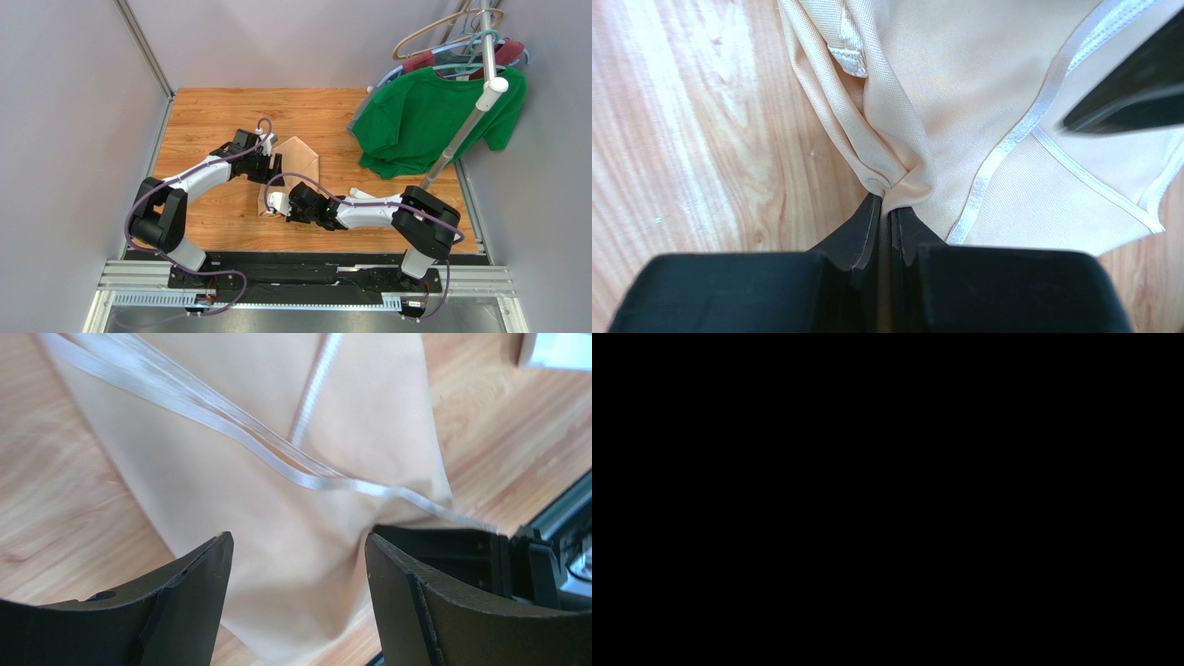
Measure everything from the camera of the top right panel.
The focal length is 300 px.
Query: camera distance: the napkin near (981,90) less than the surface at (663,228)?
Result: nope
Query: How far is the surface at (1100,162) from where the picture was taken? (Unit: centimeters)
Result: 21.3cm
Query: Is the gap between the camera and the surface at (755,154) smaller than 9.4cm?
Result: nope
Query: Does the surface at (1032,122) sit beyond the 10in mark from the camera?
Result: nope
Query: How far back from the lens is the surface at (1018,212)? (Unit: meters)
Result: 0.196m
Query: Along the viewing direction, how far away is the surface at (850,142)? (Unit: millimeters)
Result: 138mm
